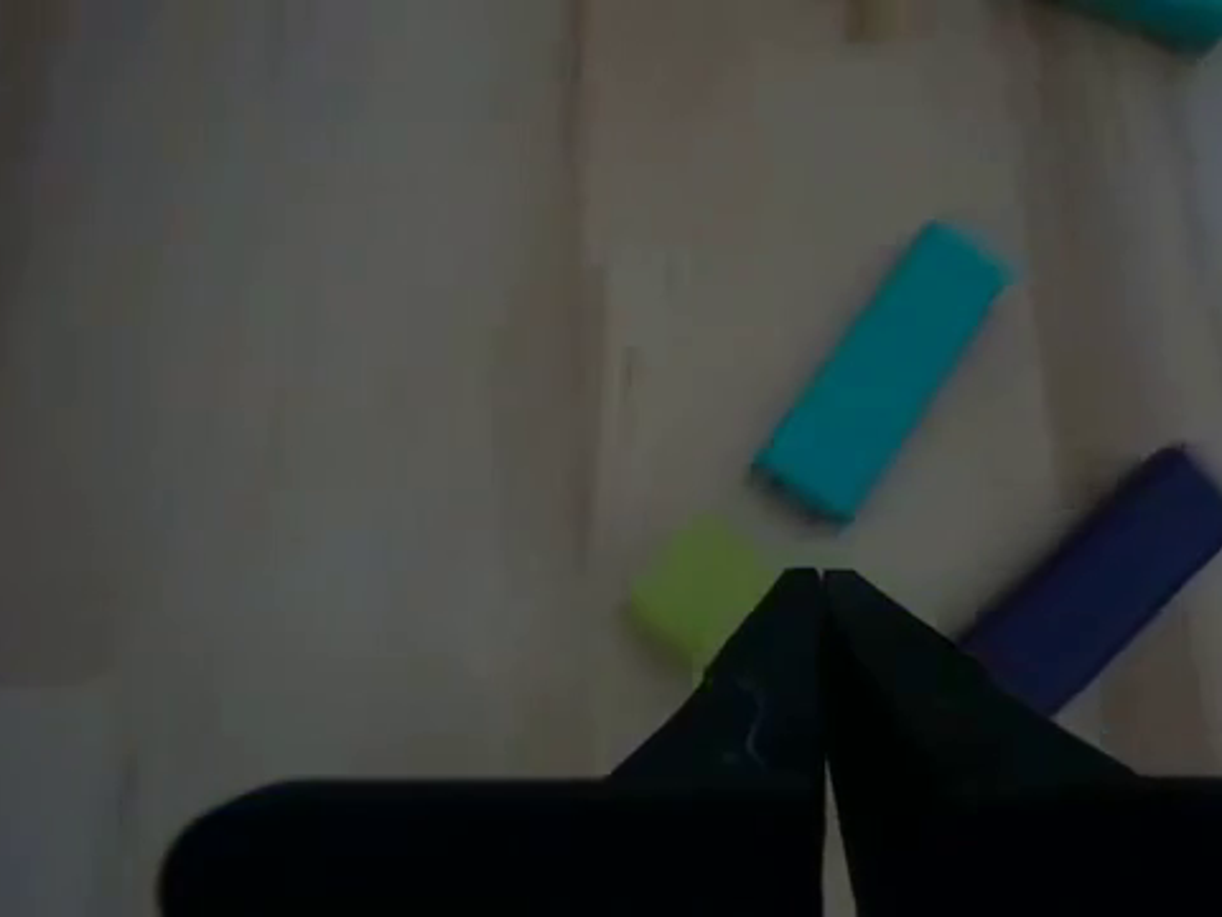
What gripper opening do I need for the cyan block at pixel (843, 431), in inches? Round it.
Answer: 1 in
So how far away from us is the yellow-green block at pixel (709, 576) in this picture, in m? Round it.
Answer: 0.17 m
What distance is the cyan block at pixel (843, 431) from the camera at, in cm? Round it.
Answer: 18 cm
